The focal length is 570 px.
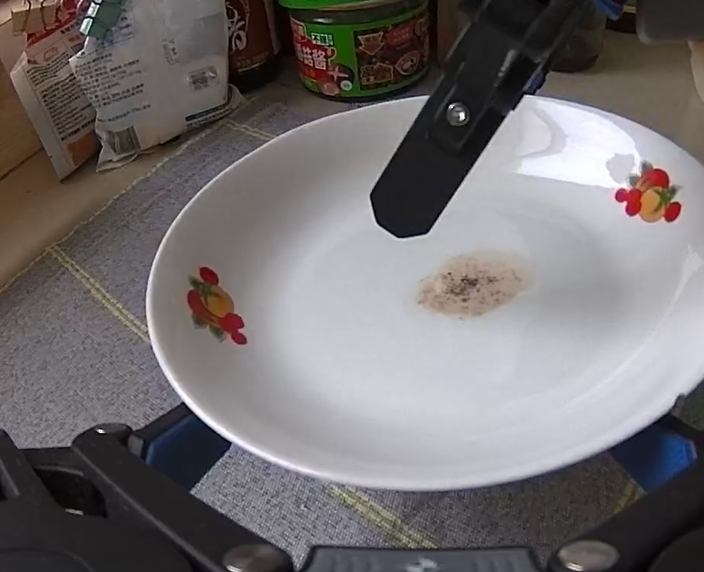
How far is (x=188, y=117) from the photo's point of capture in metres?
0.35

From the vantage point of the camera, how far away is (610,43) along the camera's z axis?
15.97 inches

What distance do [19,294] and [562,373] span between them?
0.29m

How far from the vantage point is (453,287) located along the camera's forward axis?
175mm

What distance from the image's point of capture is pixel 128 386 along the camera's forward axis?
23.8cm

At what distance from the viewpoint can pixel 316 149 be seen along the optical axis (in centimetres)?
21.7

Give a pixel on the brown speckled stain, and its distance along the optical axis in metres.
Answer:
(475, 282), 0.175 metres

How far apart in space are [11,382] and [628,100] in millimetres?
411

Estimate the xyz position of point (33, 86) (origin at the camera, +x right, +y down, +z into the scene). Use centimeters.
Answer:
(-21.5, -12.6, 32.0)

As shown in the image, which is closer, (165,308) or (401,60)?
(165,308)

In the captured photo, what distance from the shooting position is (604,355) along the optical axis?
140 millimetres

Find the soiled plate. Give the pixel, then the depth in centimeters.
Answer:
[450,322], 16.4 centimeters

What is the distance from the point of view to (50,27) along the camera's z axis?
12.87 inches

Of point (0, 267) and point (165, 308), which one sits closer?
point (165, 308)

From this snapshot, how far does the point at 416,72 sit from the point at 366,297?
0.25 meters

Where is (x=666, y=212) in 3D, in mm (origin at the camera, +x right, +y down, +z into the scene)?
(95, -22, 153)

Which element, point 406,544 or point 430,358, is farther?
point 406,544

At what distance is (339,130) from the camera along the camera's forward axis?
0.22 meters

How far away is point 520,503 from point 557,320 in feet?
0.23
